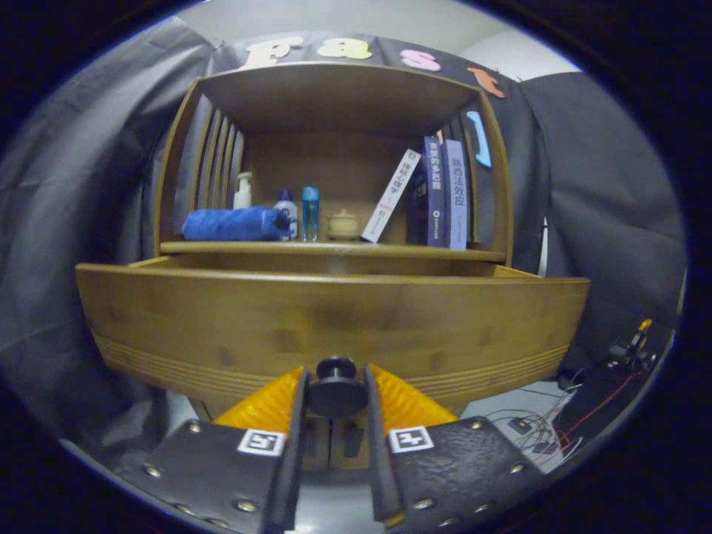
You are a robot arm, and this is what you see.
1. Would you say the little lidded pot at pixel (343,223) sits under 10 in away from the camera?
nope
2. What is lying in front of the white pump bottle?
A rolled blue cloth is lying in front of the white pump bottle.
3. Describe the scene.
A gripper with orange-lined fingers is at the knob of an open wooden drawer. Above the drawer is a shelf holding a rolled blue cloth, bottles, a small lidded pot and some books. Dark fabric hangs behind the cabinet, with colourful letters above it and cables on the floor to the right.
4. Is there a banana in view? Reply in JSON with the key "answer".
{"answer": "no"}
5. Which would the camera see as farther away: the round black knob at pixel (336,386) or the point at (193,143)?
point at (193,143)
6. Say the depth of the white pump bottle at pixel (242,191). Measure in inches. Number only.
20
